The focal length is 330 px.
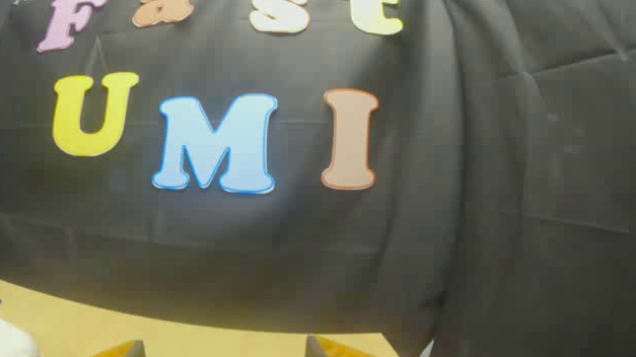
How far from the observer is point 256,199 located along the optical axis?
2.694 feet

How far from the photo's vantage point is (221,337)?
61.1 centimetres

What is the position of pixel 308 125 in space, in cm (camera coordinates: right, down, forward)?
(-2.0, -16.1, 85.9)

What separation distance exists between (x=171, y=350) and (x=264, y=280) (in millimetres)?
334

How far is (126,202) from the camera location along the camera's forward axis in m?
0.772

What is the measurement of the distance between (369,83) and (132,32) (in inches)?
30.15

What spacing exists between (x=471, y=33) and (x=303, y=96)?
0.613m

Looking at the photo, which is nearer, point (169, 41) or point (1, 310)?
point (1, 310)

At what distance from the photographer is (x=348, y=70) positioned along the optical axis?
2.922 ft

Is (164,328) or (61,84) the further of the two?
(61,84)

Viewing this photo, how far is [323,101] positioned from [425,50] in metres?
0.402

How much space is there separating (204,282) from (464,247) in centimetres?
71.6

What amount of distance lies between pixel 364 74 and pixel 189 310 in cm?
90.3

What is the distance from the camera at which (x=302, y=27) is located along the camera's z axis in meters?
0.890

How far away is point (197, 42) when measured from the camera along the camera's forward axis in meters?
0.847

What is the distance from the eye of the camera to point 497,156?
76.5 centimetres

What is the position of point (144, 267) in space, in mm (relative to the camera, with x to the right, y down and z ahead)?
(-462, 279, 759)

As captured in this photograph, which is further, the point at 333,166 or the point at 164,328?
the point at 333,166

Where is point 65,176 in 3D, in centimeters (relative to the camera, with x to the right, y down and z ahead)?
(-73.9, -1.5, 74.8)

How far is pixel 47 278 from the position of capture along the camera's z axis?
2.285 feet

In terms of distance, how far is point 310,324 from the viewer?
0.808 m
